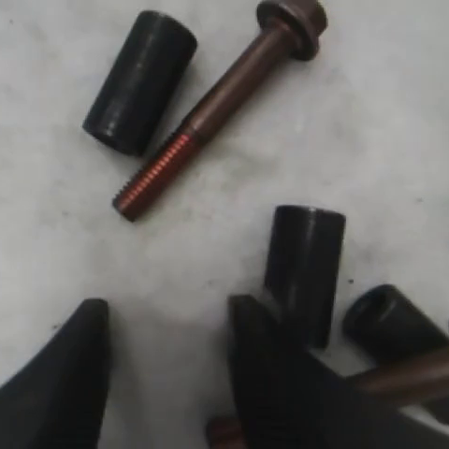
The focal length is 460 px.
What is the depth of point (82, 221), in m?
0.13
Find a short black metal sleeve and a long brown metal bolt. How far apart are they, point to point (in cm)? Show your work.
Short black metal sleeve: pixel (304, 272), depth: about 11.6 cm
Long brown metal bolt: pixel (218, 108), depth: about 12.1 cm
Difference across the image: about 4.8 cm
Depth difference = 12.1 - 11.6 = 0.5 cm
Distance = sqrt(difference across the image^2 + depth difference^2) = sqrt(4.8^2 + 0.5^2) = 4.8 cm
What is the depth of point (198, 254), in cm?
13.0
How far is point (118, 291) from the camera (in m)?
0.13
